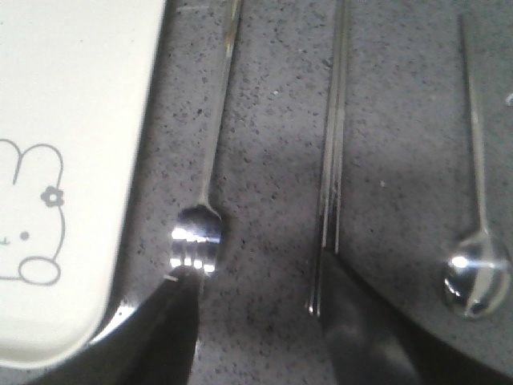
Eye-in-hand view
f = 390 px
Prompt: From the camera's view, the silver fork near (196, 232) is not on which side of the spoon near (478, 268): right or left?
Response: Right.

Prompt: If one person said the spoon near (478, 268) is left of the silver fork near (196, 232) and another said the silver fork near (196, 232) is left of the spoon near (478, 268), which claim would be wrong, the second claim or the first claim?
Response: The first claim.

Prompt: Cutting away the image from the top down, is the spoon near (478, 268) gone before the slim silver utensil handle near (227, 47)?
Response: No.

